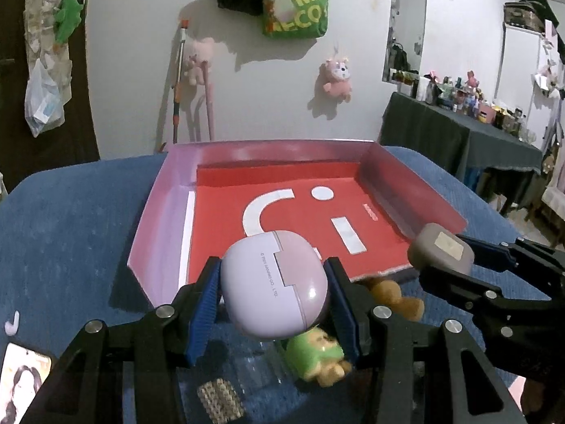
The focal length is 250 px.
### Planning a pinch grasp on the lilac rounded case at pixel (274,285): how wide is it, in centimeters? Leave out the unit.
4.3

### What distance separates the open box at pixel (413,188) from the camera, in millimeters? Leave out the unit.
296

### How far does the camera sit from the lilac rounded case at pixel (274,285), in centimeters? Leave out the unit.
9.5

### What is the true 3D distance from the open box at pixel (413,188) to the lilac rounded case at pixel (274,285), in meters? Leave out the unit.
0.278

